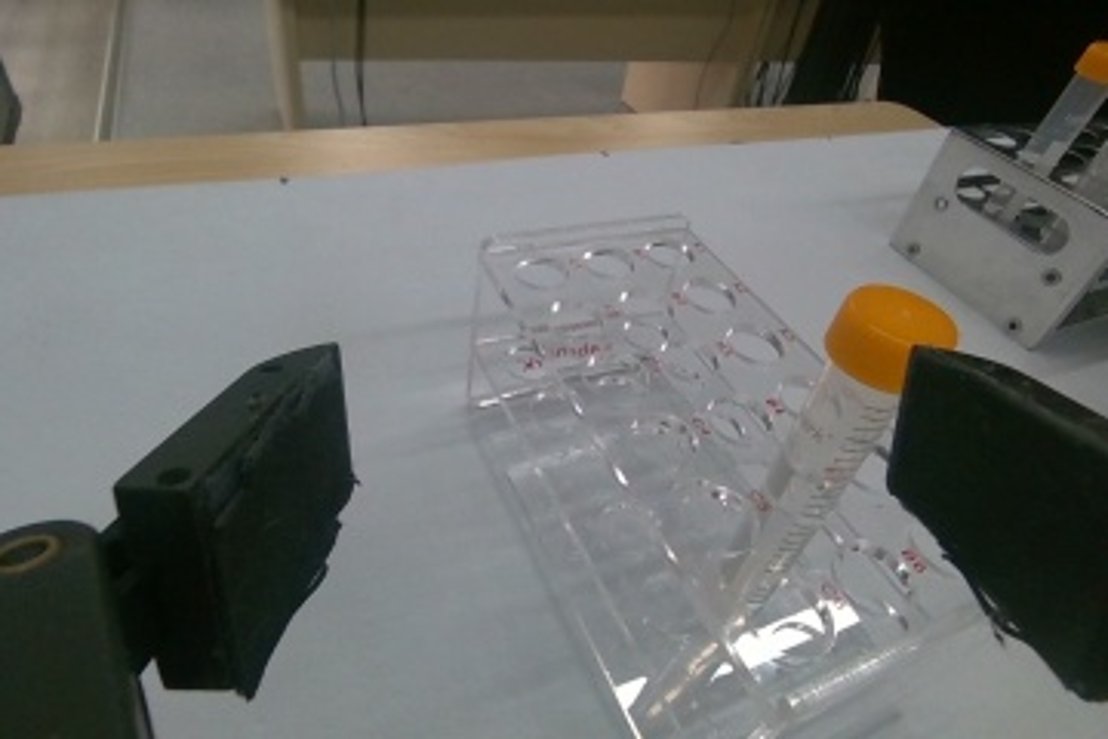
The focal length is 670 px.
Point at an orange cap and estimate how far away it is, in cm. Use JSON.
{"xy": [887, 318], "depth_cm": 12.1}
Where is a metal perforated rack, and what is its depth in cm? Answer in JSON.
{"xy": [1066, 266], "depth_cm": 31.4}
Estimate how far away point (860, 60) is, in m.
1.43
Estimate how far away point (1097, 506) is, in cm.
6.8
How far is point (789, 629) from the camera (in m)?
0.13
